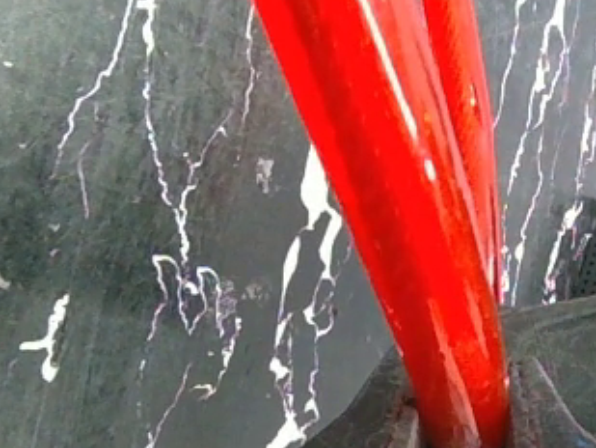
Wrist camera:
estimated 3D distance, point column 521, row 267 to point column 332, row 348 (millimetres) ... 132
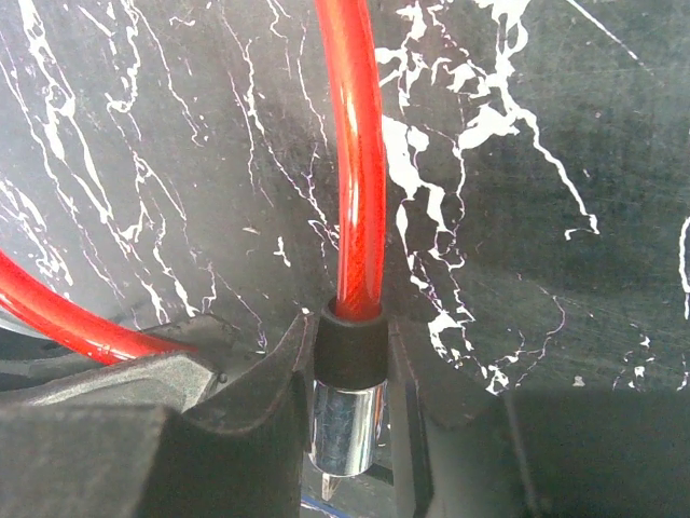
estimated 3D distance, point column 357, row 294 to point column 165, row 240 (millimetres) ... 172
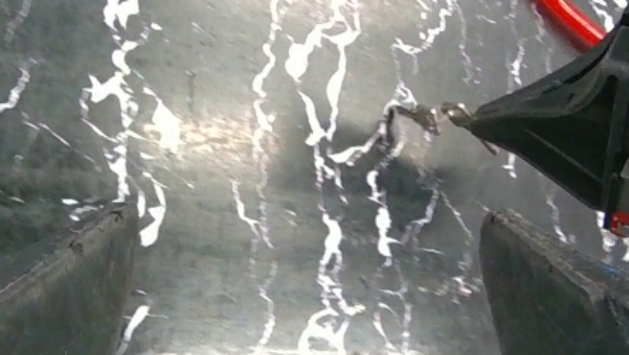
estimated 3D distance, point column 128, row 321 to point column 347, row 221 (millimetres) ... 136
